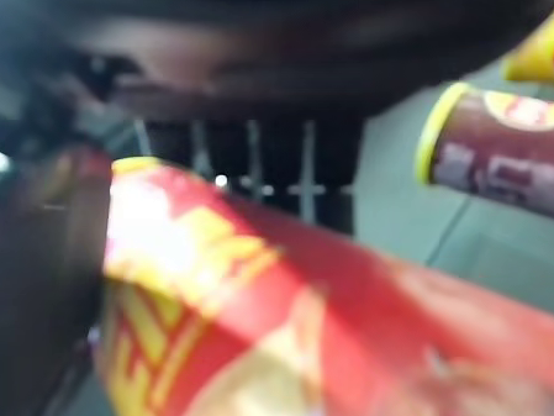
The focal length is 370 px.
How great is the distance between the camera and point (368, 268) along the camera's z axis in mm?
71

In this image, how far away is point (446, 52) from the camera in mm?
54

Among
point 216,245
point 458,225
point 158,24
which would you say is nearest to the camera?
point 158,24

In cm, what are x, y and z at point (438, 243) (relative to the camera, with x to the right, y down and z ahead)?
(17.5, 3.8, 40.3)

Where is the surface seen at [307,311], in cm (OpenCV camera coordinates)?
(0.5, 1.8, 6.4)

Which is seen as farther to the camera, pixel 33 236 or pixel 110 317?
pixel 110 317

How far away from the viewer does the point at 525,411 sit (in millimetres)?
49

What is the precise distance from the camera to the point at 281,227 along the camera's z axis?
8.2 centimetres

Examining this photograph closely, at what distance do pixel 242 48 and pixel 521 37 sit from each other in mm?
43

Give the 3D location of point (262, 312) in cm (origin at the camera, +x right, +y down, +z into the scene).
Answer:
(-0.3, 1.8, 6.6)

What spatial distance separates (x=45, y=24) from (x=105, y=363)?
0.218 ft

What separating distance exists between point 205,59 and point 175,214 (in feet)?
0.146

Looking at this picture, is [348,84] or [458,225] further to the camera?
[458,225]

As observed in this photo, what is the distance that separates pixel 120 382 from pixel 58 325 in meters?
0.016

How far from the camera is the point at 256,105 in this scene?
65 millimetres

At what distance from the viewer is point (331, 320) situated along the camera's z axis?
0.063 m

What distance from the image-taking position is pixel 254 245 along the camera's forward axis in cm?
7.7

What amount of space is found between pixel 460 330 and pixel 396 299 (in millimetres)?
10

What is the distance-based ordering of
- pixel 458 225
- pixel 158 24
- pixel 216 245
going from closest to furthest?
pixel 158 24
pixel 216 245
pixel 458 225

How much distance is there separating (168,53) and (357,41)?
0.088ft

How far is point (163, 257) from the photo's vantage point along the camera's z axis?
0.081 m

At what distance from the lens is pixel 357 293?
2.61 inches
